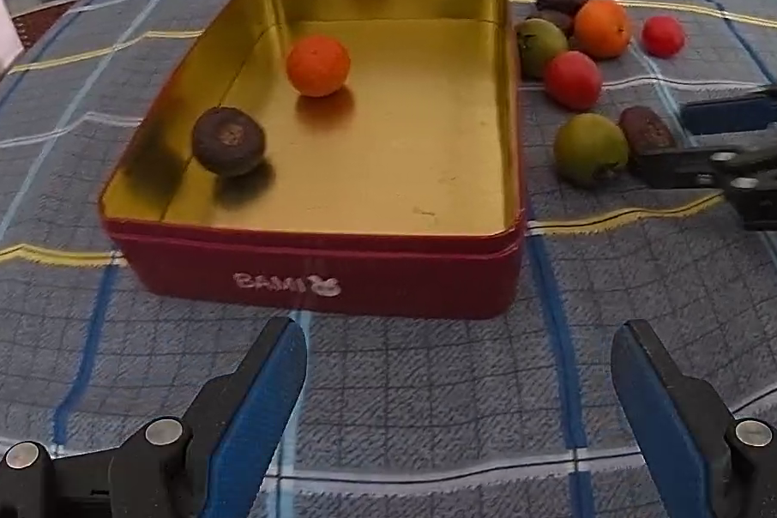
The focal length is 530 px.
camera depth of the green fruit seen at (589, 144) (millimeters) = 240
the green fruit seen at (589, 144) aperture needed (millimeters) = 36
dist the green fruit seen at (589, 144) to the dark brown fruit seen at (227, 141) (millimeters) = 177
distance camera to the dark brown fruit seen at (227, 141) (millimeters) = 247
